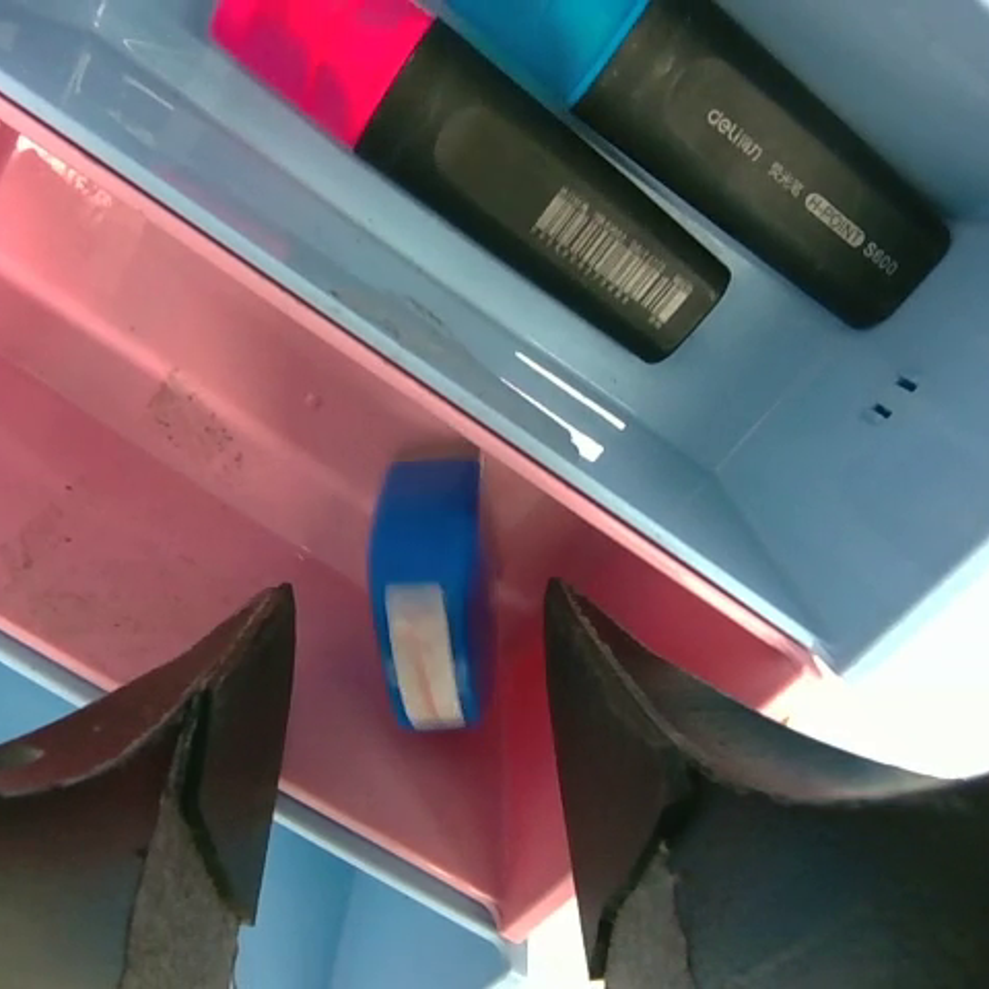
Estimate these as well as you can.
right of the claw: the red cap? no
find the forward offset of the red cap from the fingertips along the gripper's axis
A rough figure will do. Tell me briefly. Around 7 centimeters to go.
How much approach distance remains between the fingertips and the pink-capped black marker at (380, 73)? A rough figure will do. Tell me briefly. Still 7 centimeters.
